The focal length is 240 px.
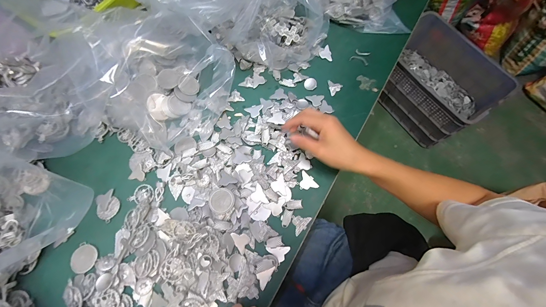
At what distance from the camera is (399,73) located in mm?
1094

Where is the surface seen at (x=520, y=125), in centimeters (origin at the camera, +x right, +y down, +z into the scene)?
(132.3, -14.8, 126.4)

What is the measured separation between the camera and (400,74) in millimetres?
1088

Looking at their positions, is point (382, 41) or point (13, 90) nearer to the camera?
point (13, 90)

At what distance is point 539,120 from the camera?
1270 millimetres

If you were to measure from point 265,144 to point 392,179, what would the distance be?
0.207m

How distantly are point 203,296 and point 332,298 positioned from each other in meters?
0.226

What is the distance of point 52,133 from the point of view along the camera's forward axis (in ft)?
1.321

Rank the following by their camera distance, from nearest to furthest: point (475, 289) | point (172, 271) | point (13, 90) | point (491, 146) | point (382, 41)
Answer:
point (475, 289), point (172, 271), point (13, 90), point (382, 41), point (491, 146)

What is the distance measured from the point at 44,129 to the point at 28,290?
0.812ft

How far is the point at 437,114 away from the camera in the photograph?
40.66 inches

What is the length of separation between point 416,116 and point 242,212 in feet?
3.596

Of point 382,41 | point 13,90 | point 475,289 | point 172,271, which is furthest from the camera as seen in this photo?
point 382,41

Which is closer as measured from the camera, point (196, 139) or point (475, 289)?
point (475, 289)

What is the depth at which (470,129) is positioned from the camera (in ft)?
4.043

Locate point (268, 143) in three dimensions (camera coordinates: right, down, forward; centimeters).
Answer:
(-0.7, -1.8, 41.8)

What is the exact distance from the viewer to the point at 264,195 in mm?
380

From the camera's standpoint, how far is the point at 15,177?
1.248 feet

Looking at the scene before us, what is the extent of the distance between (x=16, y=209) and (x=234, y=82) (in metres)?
0.417

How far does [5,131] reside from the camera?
14.14 inches

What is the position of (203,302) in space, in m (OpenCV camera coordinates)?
(-0.097, 0.209, 0.332)

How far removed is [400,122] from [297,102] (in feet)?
3.322
